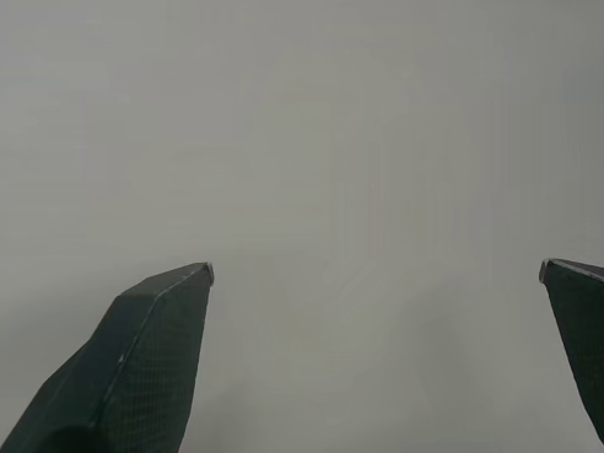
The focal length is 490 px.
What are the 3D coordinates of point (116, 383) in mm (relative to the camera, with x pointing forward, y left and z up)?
(60, 23, -20)

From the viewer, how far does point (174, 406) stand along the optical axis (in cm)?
7.8

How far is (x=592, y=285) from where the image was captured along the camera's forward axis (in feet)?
0.25

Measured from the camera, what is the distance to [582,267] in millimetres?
85

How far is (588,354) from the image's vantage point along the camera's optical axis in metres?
0.08

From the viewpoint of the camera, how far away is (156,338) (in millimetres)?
71

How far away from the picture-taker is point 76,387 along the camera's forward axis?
6.0 cm

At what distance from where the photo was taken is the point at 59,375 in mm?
62

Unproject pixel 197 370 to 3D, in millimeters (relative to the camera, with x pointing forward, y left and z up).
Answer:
(92, 20, -27)

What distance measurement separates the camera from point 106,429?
0.188ft

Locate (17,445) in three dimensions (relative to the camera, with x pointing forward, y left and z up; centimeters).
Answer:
(5.6, 3.3, -2.5)

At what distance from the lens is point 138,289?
0.266 ft
